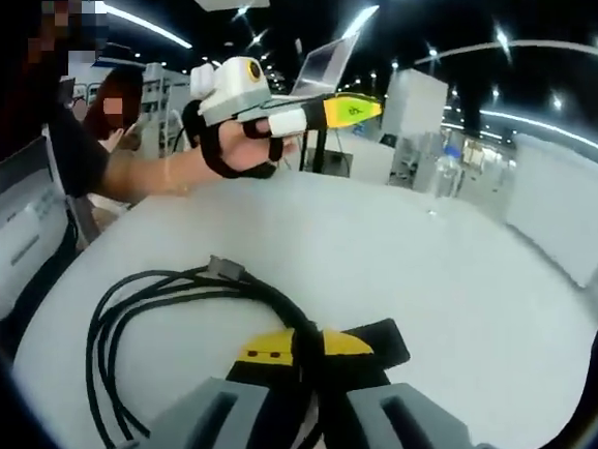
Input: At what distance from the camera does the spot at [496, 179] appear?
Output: The depth is 1.844 m.
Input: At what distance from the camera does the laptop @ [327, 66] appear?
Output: The depth is 0.557 m.
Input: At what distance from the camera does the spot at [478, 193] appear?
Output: The depth is 2.013 m.
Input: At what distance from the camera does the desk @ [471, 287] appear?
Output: The depth is 0.184 m.
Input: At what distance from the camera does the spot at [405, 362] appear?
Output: The depth is 0.104 m.
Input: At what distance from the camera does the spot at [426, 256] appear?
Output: The depth is 0.234 m.
